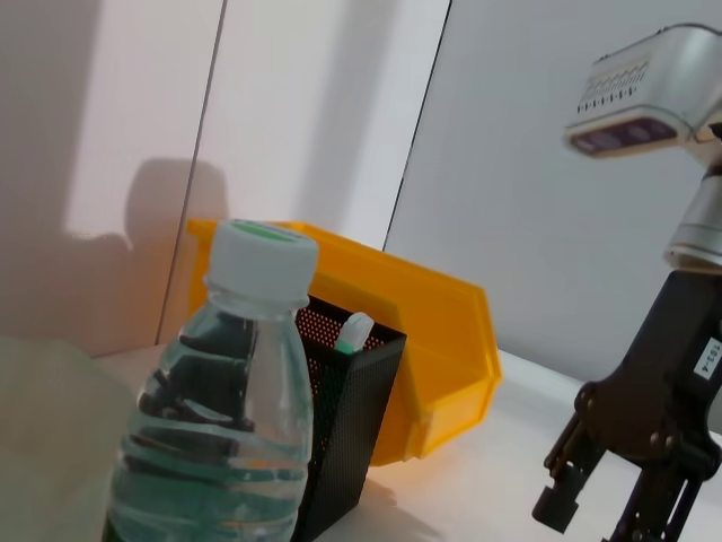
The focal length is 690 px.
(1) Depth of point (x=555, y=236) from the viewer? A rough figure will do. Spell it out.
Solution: thirty-two inches
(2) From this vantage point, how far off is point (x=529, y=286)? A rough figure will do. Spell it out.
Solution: thirty-three inches
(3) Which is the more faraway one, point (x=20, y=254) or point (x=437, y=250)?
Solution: point (x=437, y=250)
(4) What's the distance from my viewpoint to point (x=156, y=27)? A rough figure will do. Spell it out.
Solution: eighteen inches
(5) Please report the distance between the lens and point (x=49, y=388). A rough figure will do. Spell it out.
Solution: fourteen inches
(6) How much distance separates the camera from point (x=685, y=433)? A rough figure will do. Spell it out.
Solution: twelve inches
